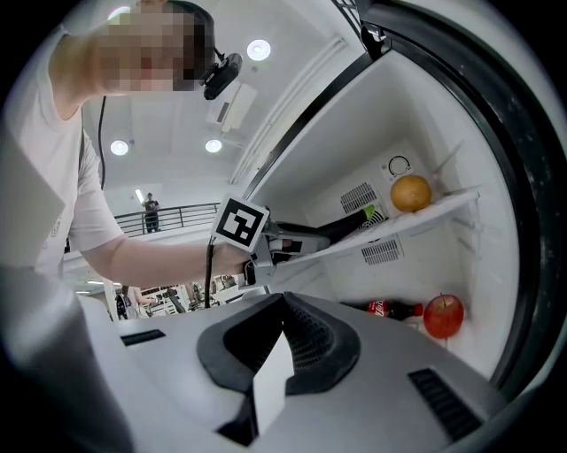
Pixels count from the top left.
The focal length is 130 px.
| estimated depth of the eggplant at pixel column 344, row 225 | 236 millimetres |
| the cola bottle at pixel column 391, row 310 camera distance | 228 millimetres |
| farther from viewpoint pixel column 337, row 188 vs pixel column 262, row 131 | Pixel column 262, row 131 |
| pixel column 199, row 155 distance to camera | 4013 millimetres |
